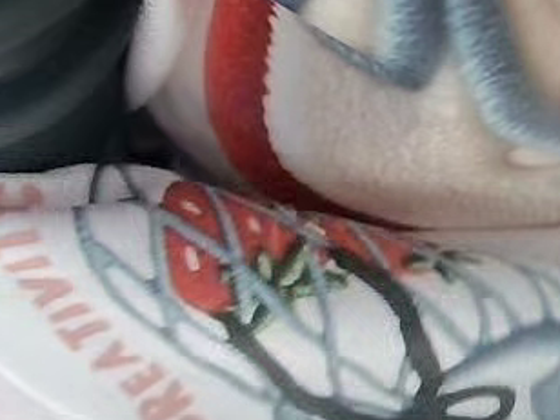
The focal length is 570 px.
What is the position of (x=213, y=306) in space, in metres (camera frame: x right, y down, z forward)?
(-0.008, 0.011, 0.067)

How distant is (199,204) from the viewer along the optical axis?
6.8cm

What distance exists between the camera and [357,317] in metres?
0.073

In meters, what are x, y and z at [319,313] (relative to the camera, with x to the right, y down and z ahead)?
(0.005, 0.012, 0.069)

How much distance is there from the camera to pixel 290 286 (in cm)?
6.9

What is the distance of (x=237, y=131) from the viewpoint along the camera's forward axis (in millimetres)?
75

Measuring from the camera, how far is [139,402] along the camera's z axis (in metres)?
0.070

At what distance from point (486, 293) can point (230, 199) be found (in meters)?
0.036

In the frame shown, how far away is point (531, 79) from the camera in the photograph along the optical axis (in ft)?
0.261

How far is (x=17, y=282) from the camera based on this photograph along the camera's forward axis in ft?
0.212

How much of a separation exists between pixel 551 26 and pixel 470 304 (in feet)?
0.120

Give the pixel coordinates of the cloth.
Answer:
(353, 264)

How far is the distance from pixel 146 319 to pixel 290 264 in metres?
0.018

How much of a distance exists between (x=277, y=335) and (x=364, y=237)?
1.7 cm

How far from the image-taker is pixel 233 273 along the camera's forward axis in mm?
68
